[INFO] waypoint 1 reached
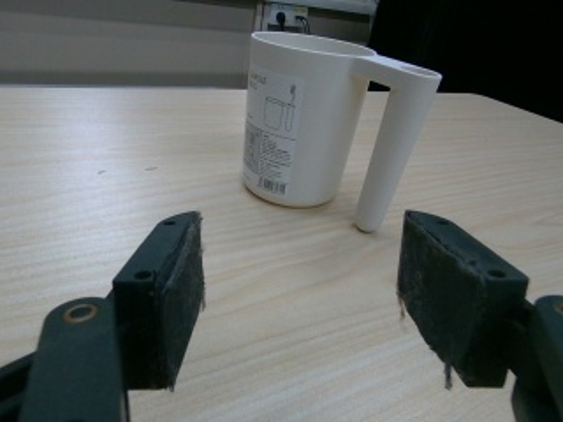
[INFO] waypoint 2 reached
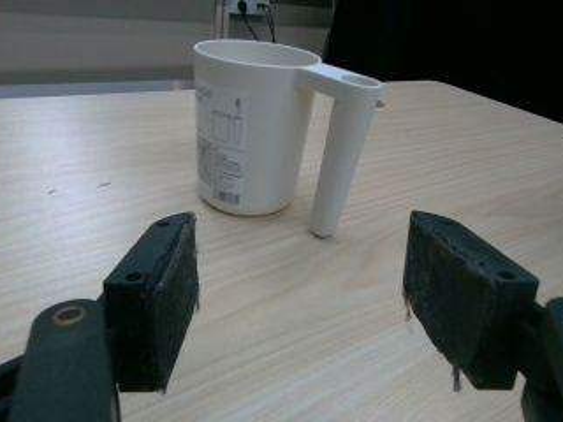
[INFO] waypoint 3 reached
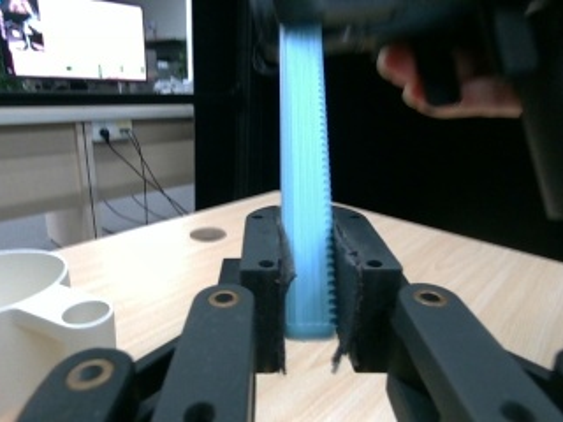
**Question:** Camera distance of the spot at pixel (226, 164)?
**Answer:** around 151.0 cm

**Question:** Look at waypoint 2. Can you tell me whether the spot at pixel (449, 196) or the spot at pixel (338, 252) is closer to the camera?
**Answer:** the spot at pixel (338, 252)

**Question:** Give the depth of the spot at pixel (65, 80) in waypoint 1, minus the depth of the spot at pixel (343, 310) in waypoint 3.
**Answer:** 133.9 cm

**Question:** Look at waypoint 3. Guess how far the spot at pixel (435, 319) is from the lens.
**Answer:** around 6.4 cm

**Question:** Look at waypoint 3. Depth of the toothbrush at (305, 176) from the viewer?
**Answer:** around 10.1 cm

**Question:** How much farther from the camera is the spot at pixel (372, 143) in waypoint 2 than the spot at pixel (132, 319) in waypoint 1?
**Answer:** 32.3 cm

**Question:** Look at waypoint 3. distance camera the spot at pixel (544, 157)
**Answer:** around 17.9 cm

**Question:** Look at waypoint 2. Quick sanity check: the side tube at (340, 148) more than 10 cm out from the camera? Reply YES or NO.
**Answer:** YES

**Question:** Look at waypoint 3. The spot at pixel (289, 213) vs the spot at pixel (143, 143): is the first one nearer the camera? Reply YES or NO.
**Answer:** YES

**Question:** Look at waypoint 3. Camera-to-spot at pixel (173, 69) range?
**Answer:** around 478.0 cm

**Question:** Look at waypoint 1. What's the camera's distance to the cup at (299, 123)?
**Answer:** around 21.8 cm

